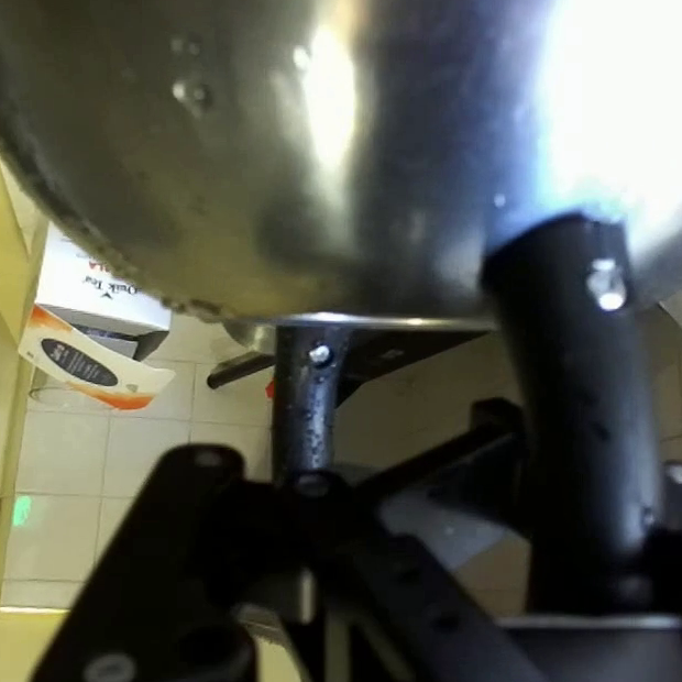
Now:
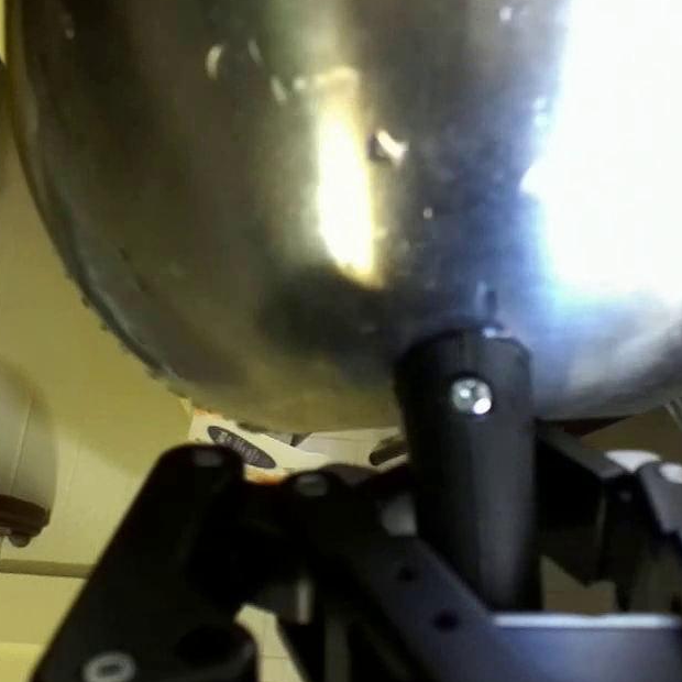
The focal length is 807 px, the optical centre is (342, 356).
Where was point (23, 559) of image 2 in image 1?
out of view
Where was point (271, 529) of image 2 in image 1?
on the gripper
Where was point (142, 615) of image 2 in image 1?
on the gripper
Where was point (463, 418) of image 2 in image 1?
moved
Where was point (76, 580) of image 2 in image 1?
out of view
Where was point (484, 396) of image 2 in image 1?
moved
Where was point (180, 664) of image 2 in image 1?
on the gripper
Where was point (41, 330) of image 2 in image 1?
out of view
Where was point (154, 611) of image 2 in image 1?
on the gripper
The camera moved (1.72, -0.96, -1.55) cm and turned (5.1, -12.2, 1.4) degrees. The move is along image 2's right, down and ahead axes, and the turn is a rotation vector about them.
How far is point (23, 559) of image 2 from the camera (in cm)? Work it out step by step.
Match in image 1: out of view, so can't triangulate
Depth by eye ≈ 112.6 cm
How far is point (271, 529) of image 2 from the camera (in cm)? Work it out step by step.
Match in image 1: it moves with the camera, so can't triangulate
Depth by eye ≈ 11.4 cm
